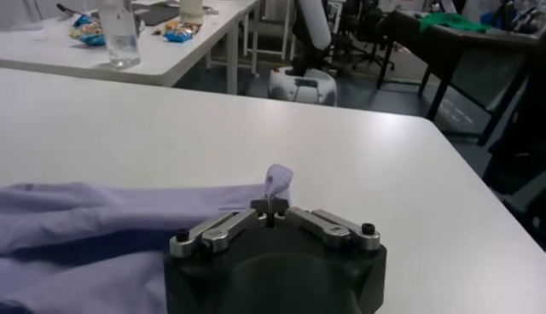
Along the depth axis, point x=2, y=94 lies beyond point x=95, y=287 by 28.0 centimeters.
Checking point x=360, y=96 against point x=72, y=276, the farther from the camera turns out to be point x=360, y=96.
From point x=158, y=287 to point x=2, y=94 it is 52.4 centimeters.
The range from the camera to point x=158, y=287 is 23.5 centimeters.
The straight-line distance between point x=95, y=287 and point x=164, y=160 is 19.3 centimeters.
